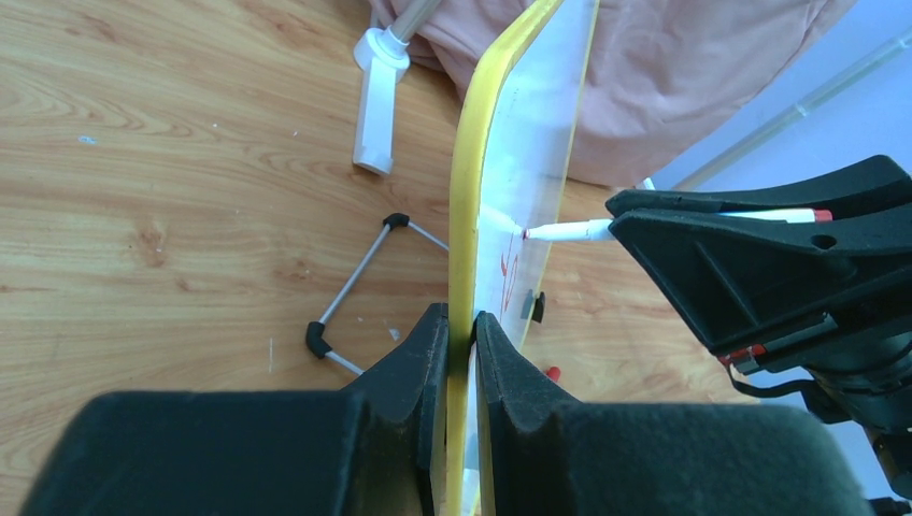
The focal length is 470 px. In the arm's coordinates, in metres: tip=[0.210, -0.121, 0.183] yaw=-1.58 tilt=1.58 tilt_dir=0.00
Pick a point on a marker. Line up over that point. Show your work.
Marker: pixel (590, 230)
Where the gripper would land: (462, 320)
Offset right in the picture ≈ 0.057 m
Offset up in the picture ≈ 0.063 m
Picture right, in the arm's axes = (cos(yaw), sin(yaw)) = (cos(-1.58), sin(-1.58)) = (-0.009, -1.000)
Picture up, in the arm's axes = (-sin(yaw), cos(yaw)) = (1.000, -0.009)
Move = offset right × picture right + offset up × picture up = 0.057 × (-0.009, -1.000) + 0.063 × (1.000, -0.009) = (0.062, -0.058) m
New position = tip + move = (0.210, -0.121) + (0.062, -0.058) = (0.272, -0.179) m
Distance to move = √(0.062² + (-0.058)²) = 0.085 m
Lined up before moving (within 0.02 m)? 0.085 ≥ 0.02, so no
